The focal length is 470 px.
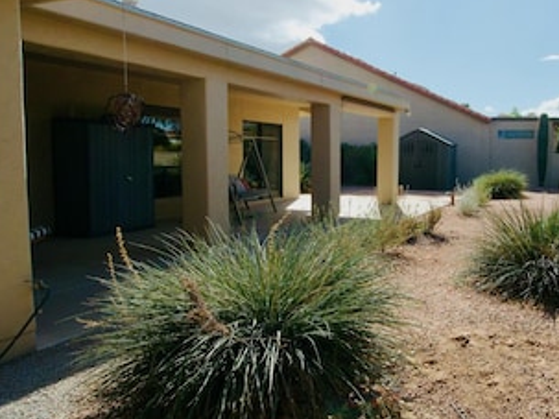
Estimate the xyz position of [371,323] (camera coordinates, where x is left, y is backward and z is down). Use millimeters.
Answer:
(-676, -3288, 788)

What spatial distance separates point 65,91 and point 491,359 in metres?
8.45

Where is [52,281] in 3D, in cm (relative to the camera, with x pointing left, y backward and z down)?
(278, -663, 88)

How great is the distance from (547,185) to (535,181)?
1.75ft

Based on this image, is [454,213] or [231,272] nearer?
[231,272]

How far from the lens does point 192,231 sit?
7.58 meters

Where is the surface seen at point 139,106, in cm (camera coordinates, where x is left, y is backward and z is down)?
(198, -729, -156)

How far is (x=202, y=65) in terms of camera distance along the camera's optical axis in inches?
279

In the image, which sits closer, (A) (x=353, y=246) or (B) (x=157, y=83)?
(A) (x=353, y=246)

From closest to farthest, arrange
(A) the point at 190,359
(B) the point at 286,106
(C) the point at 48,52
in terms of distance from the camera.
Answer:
(A) the point at 190,359, (C) the point at 48,52, (B) the point at 286,106

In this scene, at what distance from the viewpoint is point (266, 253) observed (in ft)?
12.3

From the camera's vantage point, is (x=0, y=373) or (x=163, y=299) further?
(x=0, y=373)

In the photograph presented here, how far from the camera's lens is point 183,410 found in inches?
111

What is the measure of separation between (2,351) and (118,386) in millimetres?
1685

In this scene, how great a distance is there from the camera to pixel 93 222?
9089 mm

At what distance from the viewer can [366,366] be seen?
315 centimetres

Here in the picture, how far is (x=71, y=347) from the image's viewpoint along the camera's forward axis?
4.60m

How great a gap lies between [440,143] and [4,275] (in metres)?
19.0

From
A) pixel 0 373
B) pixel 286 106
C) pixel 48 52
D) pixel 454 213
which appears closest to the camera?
pixel 0 373

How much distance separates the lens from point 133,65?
254 inches

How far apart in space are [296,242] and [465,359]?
169 cm

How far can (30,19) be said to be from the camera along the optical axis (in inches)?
204

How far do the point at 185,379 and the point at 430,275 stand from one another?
4286 mm
